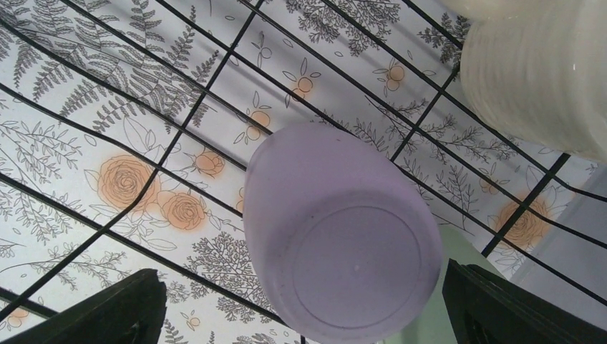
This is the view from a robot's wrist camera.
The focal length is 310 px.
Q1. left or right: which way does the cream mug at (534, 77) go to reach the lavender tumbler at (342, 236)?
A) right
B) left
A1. B

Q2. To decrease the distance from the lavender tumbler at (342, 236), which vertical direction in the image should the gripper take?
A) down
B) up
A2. B

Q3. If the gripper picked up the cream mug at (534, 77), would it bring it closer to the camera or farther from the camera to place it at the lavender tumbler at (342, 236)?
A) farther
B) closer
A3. B

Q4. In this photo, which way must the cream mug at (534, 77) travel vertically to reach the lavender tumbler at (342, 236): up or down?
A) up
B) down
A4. B

